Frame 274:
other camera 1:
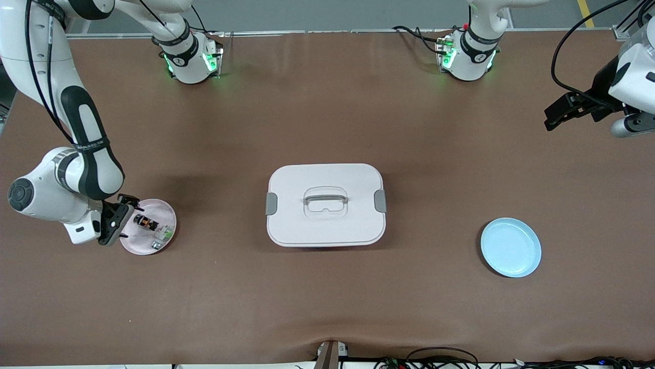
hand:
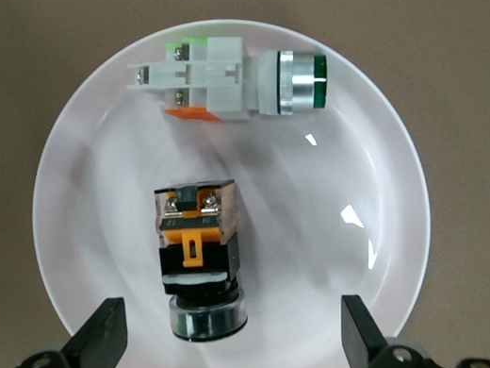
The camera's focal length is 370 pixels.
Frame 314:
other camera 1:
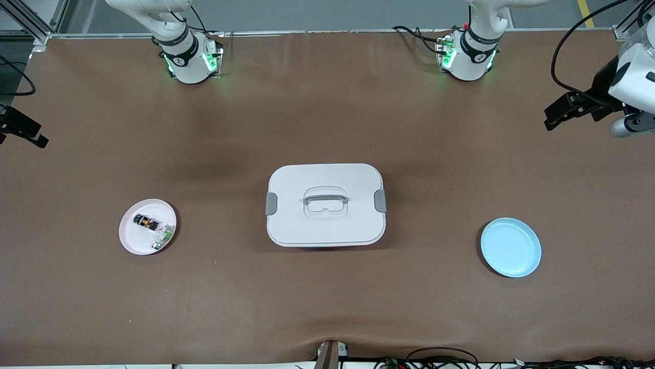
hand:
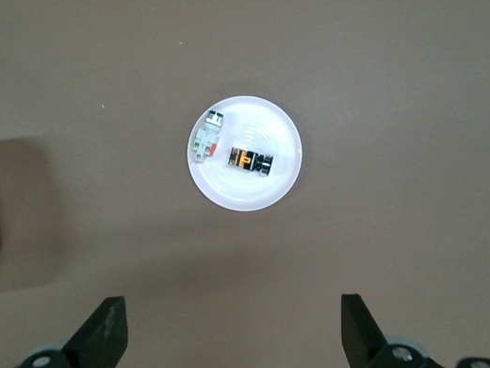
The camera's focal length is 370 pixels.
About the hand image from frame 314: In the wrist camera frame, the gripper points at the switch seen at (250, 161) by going up.
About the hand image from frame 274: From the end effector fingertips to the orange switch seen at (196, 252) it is 3.2 centimeters.
